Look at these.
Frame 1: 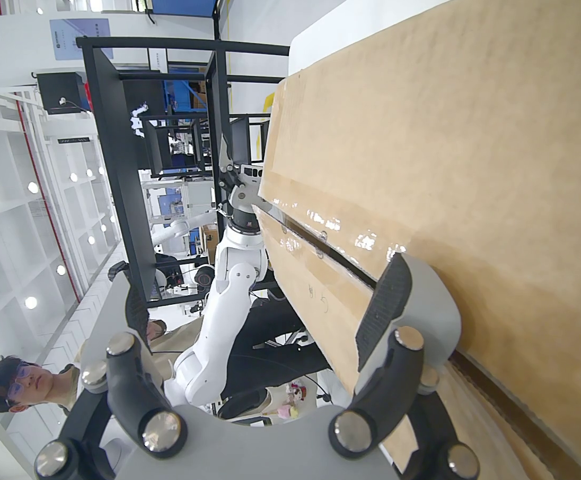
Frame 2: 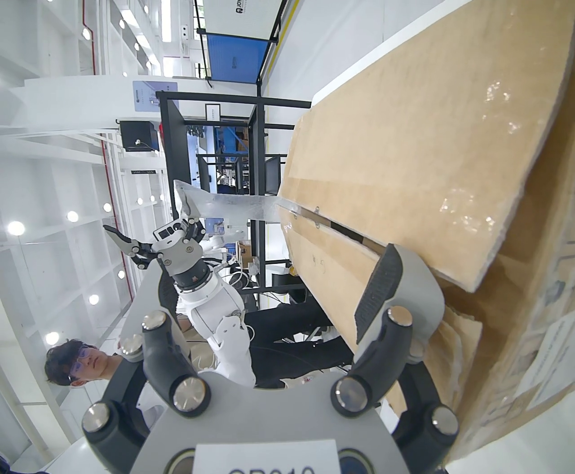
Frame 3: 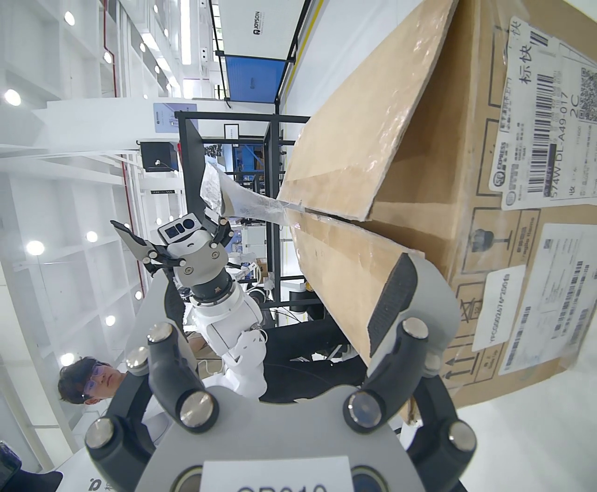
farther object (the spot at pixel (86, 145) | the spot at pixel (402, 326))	spot at pixel (86, 145)
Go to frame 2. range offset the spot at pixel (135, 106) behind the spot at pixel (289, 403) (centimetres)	287
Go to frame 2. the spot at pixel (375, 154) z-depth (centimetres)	12
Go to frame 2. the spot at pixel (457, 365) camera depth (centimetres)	8
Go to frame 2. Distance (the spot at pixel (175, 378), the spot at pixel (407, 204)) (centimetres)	11
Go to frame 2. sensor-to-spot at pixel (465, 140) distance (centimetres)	8
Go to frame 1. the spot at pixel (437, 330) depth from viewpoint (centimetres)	8
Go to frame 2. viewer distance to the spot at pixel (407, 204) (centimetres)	10
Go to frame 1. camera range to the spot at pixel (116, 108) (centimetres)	74
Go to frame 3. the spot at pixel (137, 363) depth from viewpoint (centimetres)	7
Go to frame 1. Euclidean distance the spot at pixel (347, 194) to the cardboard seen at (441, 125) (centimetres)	6
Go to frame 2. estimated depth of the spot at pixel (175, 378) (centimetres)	6
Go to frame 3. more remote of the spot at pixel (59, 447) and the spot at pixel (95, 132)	spot at pixel (95, 132)
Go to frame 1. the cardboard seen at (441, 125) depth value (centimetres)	11
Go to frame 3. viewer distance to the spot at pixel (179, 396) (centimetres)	6
